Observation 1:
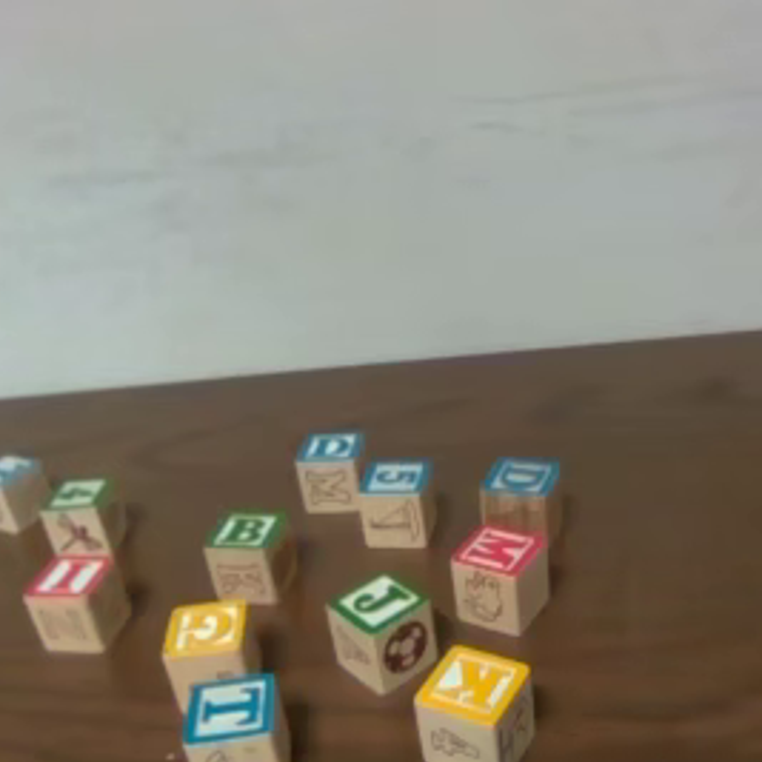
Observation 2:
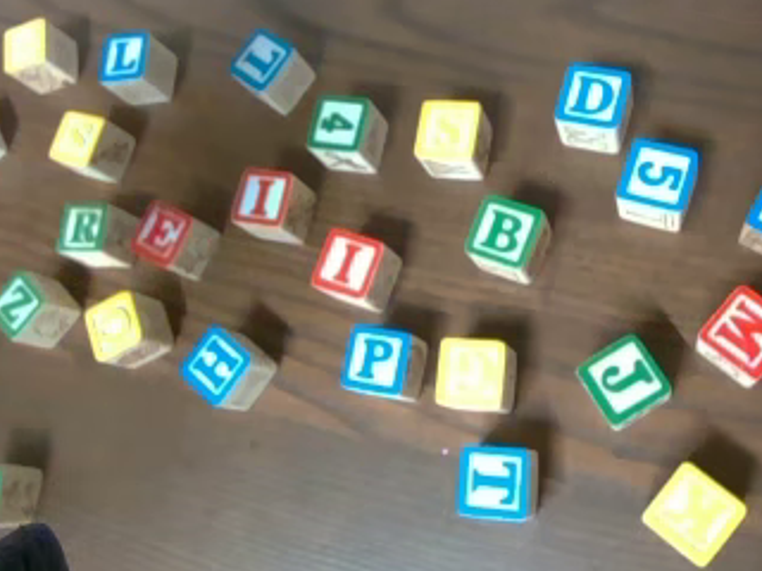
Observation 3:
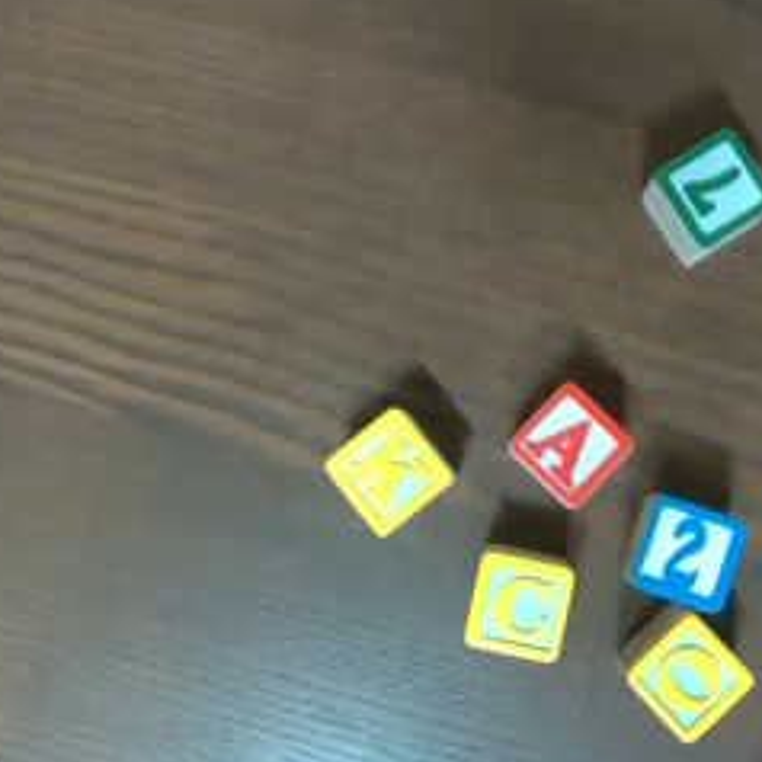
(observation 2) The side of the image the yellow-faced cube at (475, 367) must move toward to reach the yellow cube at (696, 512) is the right.
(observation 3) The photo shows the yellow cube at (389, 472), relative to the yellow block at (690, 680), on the left.
